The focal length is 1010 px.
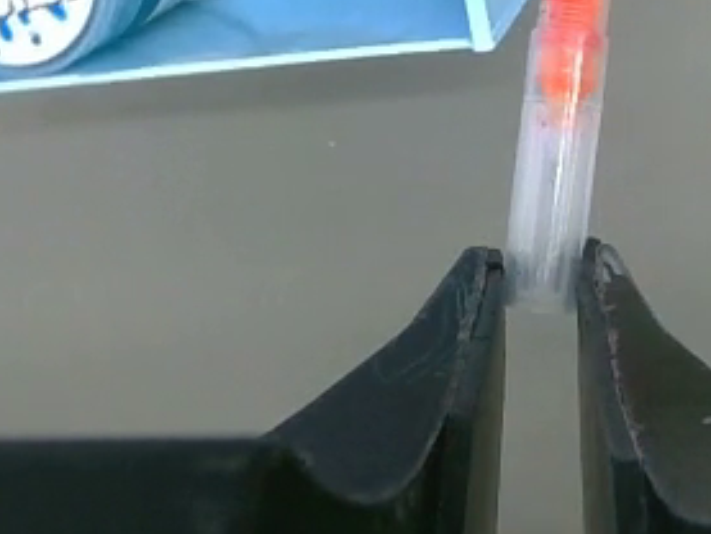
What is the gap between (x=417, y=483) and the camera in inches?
2.63

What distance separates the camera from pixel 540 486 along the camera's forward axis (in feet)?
1.19

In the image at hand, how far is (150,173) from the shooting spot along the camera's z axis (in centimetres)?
35.6

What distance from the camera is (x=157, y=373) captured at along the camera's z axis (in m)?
0.40

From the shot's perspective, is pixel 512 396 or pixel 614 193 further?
pixel 512 396

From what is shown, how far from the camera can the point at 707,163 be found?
0.28 meters

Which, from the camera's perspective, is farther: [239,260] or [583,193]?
[239,260]

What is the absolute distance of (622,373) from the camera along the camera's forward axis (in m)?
0.09

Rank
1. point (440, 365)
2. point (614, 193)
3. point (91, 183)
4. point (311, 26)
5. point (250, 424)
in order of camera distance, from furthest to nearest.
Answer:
point (250, 424) > point (91, 183) > point (614, 193) > point (311, 26) > point (440, 365)

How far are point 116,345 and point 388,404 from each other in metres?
0.32

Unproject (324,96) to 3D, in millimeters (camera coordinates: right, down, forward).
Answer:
(-9, -54, 318)

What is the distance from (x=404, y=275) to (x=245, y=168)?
6.4 cm

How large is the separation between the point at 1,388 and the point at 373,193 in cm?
18.8

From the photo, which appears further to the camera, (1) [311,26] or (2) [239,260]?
(2) [239,260]

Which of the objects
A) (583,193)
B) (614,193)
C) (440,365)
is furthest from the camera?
(614,193)

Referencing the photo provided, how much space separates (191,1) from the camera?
0.31 meters

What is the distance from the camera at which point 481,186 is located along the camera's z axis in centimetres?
31.4

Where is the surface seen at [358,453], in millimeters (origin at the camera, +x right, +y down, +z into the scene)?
(0, 14, 79)

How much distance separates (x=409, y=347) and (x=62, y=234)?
298mm

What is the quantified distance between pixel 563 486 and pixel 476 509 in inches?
11.15

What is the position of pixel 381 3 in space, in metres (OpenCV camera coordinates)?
(0.007, -0.069, 0.260)

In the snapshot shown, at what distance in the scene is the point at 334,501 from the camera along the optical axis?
43 millimetres

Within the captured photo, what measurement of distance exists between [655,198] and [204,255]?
0.16 m
